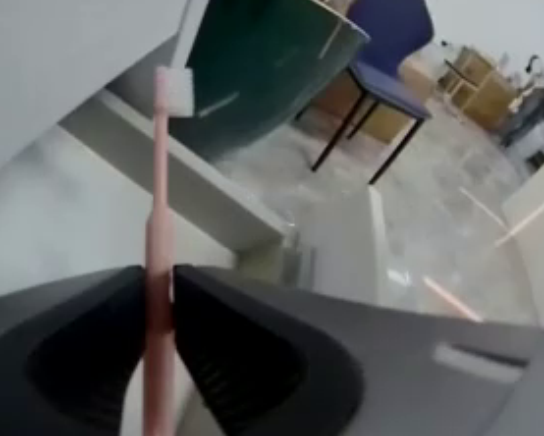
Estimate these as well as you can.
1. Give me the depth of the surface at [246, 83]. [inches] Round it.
Around 18 inches.
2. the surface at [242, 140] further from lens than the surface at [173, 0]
Yes.
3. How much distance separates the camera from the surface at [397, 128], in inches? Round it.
Around 70 inches.
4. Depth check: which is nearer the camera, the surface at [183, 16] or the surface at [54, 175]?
The surface at [183, 16].
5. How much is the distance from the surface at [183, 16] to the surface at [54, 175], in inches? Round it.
Around 6 inches.
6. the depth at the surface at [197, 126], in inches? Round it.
Around 23 inches.
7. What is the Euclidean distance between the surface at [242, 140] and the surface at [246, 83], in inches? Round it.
Around 9 inches.
